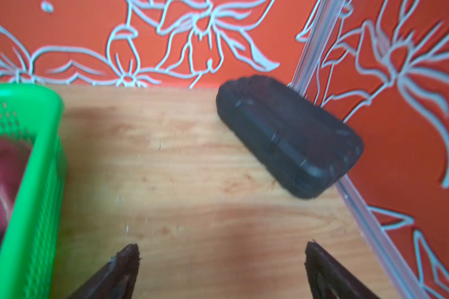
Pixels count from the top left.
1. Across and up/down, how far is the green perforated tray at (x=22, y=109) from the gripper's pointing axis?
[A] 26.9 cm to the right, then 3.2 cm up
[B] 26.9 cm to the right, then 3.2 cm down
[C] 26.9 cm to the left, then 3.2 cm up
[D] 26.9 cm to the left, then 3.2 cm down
C
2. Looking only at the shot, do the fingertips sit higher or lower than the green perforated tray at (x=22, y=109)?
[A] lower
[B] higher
A
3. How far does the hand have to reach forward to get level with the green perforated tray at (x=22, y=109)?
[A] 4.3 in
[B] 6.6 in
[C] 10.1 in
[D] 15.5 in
B
